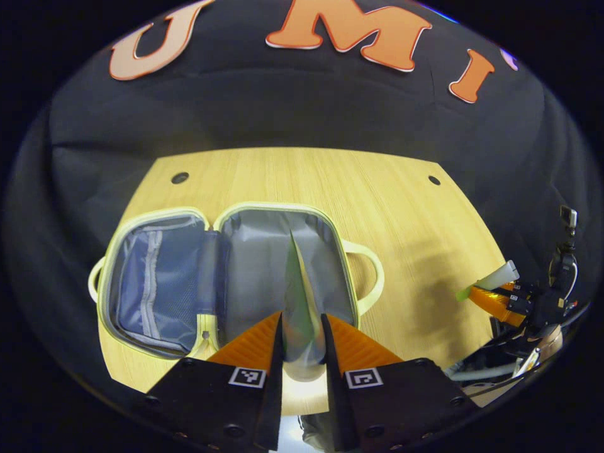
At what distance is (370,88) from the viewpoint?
402 mm

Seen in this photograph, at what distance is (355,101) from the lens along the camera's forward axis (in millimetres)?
449

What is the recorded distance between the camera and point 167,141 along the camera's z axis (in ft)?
1.551

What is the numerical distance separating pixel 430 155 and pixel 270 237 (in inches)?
29.44

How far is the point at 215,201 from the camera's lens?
18.58 inches

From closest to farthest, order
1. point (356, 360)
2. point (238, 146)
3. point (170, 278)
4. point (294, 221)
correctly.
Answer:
1. point (356, 360)
2. point (170, 278)
3. point (294, 221)
4. point (238, 146)

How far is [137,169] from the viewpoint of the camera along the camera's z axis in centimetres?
53.3

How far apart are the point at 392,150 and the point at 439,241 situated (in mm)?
418

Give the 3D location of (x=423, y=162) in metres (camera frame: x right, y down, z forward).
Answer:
(0.530, -0.323, 0.722)

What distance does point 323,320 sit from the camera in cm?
13.0

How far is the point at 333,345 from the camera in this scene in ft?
0.318

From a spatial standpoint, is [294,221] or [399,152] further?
[399,152]

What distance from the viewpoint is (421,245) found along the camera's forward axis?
17.36 inches

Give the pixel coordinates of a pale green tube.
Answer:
(299, 295)

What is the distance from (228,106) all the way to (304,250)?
1.507 feet

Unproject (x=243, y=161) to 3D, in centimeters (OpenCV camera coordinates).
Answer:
(-18.1, -23.1, 57.9)

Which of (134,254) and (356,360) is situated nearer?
(356,360)

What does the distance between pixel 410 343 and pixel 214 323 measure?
352mm

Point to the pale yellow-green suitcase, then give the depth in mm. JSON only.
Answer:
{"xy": [228, 214], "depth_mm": 365}
